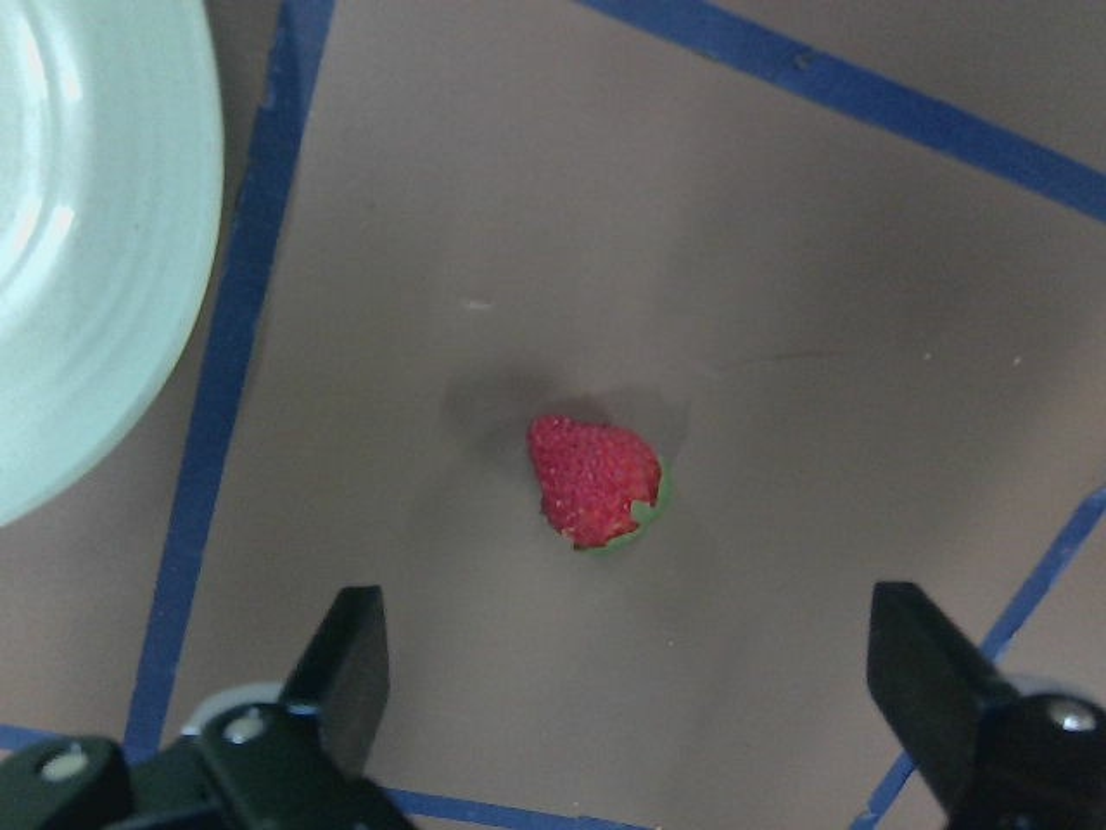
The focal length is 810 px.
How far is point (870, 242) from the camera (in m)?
0.195
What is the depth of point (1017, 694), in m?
0.109
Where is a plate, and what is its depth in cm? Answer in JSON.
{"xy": [109, 82], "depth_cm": 15.2}
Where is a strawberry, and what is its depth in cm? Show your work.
Position in the image: (600, 476)
Edge pixels: (541, 489), (661, 461)
Span in pixels = √((661 − 541)² + (489 − 461)²) = 123 px
Actual span ≈ 3.1 cm
Distance from the camera = focal length × actual span / span in pixels = 810 × 3.1 / 123 = 20.4 cm
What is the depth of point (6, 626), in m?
0.211
